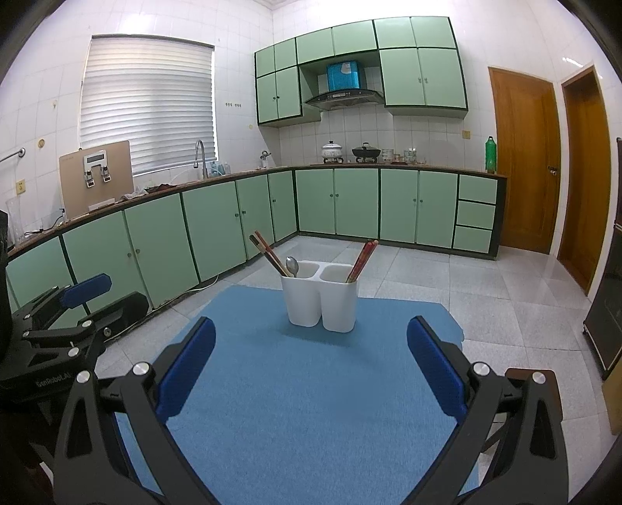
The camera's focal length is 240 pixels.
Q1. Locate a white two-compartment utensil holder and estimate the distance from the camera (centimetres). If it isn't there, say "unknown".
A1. 320,299, 45.6cm

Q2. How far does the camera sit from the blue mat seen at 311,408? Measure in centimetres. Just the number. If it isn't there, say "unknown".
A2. 30.1

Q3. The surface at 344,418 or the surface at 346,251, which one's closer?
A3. surface at 344,418

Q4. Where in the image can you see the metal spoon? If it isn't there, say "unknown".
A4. 292,266

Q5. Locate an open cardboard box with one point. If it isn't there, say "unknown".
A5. unknown

